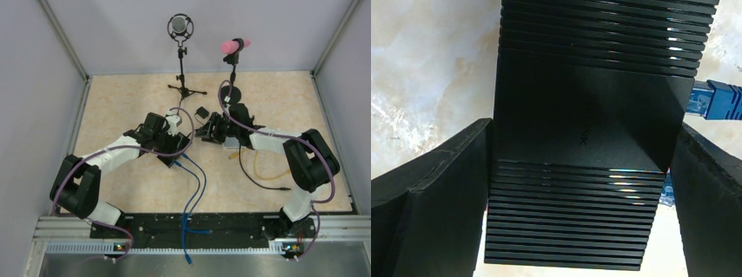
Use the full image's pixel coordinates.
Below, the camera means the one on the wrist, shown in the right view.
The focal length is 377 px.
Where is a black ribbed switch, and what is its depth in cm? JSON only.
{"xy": [596, 49], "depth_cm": 11.6}
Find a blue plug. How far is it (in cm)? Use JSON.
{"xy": [727, 101], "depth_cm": 13.7}
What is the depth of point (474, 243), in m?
0.121
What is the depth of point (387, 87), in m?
0.178
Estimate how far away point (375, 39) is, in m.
0.172
